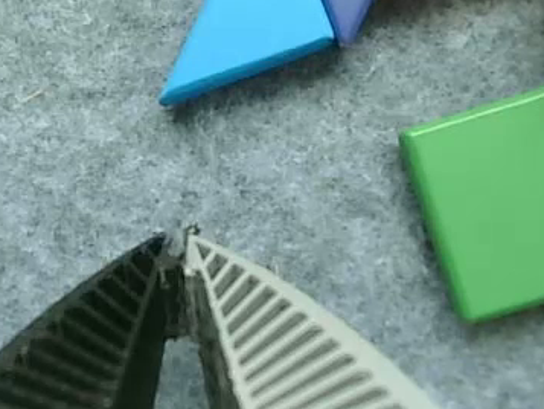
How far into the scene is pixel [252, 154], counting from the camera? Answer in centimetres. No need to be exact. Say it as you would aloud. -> thirteen centimetres
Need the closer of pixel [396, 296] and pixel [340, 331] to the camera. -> pixel [340, 331]
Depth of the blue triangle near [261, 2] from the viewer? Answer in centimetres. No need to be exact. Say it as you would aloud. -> twelve centimetres
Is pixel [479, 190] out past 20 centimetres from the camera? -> no
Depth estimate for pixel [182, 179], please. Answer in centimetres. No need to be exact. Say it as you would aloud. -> thirteen centimetres
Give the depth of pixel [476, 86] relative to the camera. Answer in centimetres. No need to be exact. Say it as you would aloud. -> thirteen centimetres
